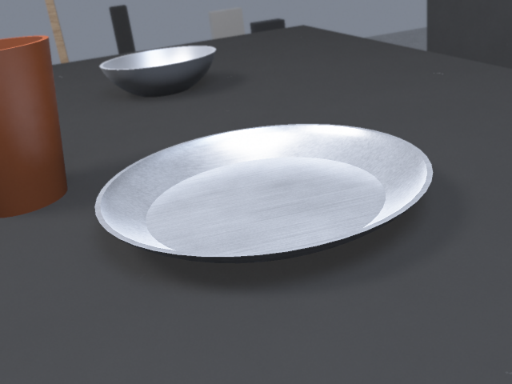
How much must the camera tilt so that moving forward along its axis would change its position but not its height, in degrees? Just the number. 23
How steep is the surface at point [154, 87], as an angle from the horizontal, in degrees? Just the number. 45
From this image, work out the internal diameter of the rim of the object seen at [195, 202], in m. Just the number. 0.152
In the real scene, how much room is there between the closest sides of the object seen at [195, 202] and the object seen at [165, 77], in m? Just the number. 0.187
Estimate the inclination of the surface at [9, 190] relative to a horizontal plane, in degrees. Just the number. 83
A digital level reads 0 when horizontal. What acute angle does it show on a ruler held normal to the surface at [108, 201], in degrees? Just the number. 45
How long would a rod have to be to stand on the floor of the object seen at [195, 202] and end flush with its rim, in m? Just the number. 0.013
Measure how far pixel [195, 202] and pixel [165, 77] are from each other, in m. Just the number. 0.257
